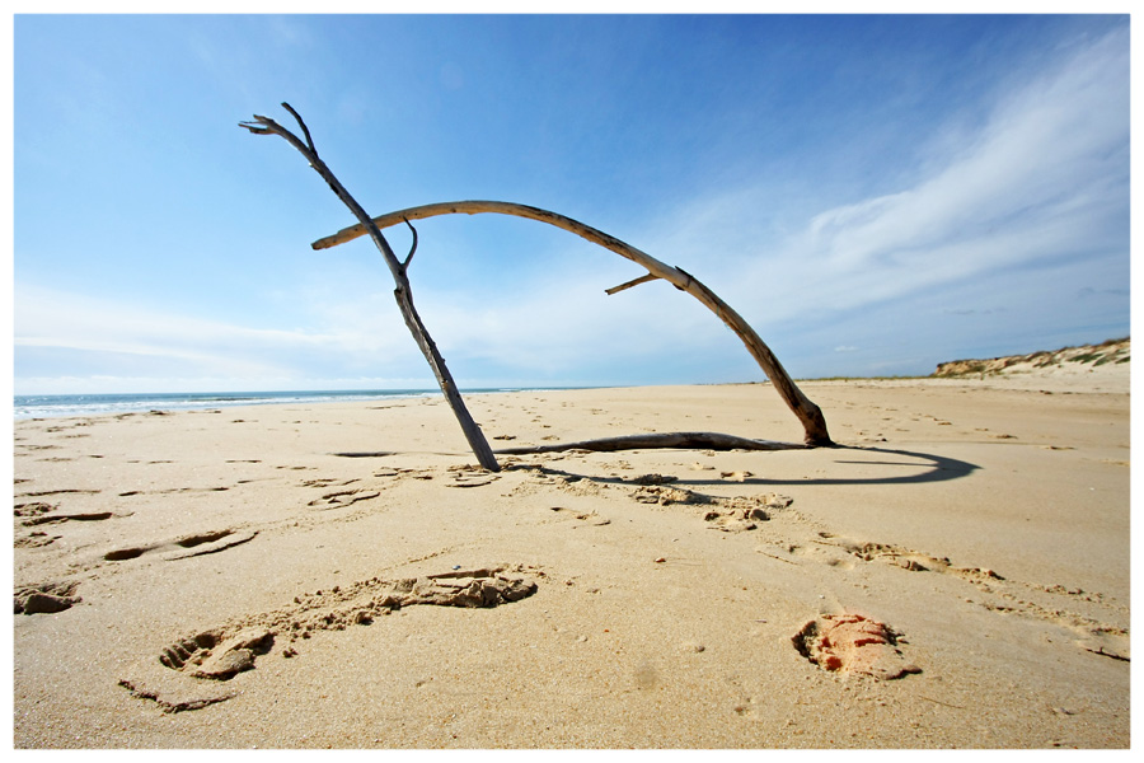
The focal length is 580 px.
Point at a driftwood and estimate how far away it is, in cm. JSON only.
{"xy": [580, 230], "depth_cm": 308.6}
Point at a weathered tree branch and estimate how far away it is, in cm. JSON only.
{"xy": [640, 258], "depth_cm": 306.1}
